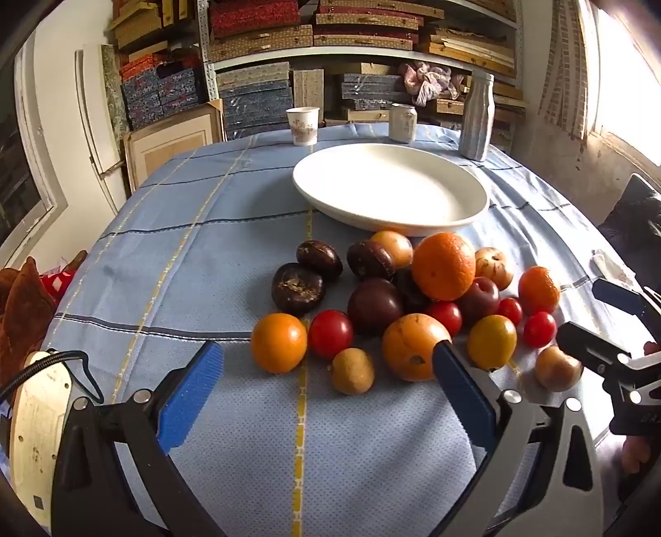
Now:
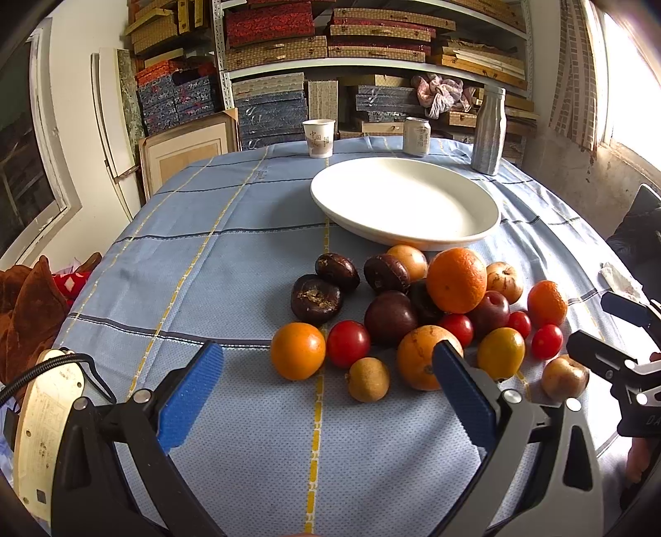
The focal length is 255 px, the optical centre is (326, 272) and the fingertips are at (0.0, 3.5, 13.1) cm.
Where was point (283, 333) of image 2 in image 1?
[263, 325]
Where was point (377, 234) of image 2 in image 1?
[361, 220]
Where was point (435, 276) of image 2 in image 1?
[421, 262]
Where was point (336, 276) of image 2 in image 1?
[318, 264]
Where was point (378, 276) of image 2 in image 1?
[361, 263]
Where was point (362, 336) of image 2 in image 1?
[345, 326]
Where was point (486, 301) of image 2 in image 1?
[475, 288]
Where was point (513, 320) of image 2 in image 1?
[504, 307]
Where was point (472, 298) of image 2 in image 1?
[460, 284]
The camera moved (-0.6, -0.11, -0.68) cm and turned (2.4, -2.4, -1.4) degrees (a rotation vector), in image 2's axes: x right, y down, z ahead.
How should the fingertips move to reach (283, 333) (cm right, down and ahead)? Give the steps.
Same point in image 1: (263, 325)
Lens distortion: too large to triangulate
Depth by eye: about 15.7 cm
Right of the camera: about -2.7 cm
Down from the camera: about 3.9 cm
Offset = (right, down, depth) - fingertips = (-2.7, 3.9, 15.7) - (0.0, 3.5, 13.1) = (-2.7, 0.4, 2.6) cm
Between the fingers? no
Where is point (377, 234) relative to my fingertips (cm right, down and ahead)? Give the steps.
Same point in image 1: (361, 220)
Lens distortion: small
With the camera's turn undone = (361, 220) rotated by (-2.4, 2.4, 1.4) degrees = (373, 232)
Disparity in x = 373 - 377 = -4 px, too small to triangulate
Depth by eye: about 23.2 cm
Right of the camera = (x - centre x) * depth / focal length = (377 - 326) * 23.2 / 255 = 4.6 cm
Down from the camera = (y - centre y) * depth / focal length = (234 - 272) * 23.2 / 255 = -3.5 cm
Offset = (right, down, depth) - fingertips = (4.6, -3.5, 23.2) - (0.0, 3.5, 13.1) = (4.6, -7.0, 10.1) cm
Between the fingers? no
